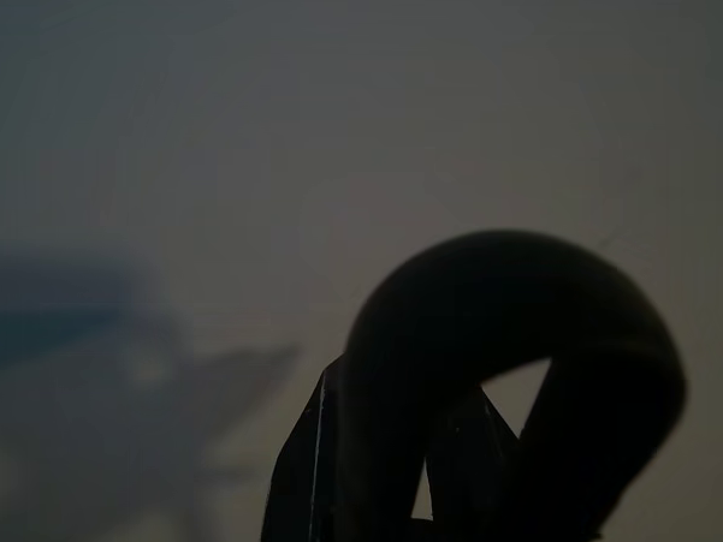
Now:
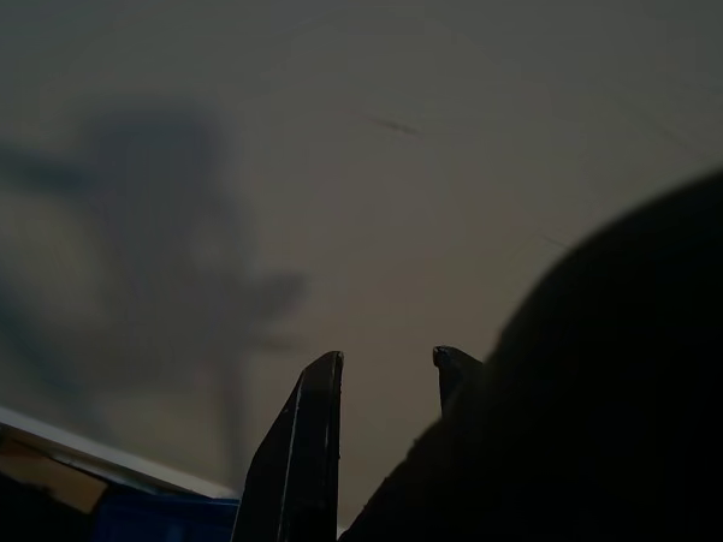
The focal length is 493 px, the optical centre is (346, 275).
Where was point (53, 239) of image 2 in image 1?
out of view
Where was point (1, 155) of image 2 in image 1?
out of view
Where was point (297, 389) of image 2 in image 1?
on the gripper
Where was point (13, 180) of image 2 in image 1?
out of view
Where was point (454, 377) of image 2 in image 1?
on the gripper
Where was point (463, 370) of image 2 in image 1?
on the gripper
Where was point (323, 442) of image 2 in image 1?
on the gripper
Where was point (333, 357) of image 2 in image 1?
on the gripper
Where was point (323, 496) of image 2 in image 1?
on the gripper
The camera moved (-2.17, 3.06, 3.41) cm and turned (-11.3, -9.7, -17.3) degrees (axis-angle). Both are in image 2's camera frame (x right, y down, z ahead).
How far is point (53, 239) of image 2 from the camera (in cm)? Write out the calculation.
In image 1: out of view, so can't triangulate
Estimated depth ≈ 26.8 cm
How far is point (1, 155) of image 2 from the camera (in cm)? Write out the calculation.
In image 1: out of view, so can't triangulate
Estimated depth ≈ 22.7 cm
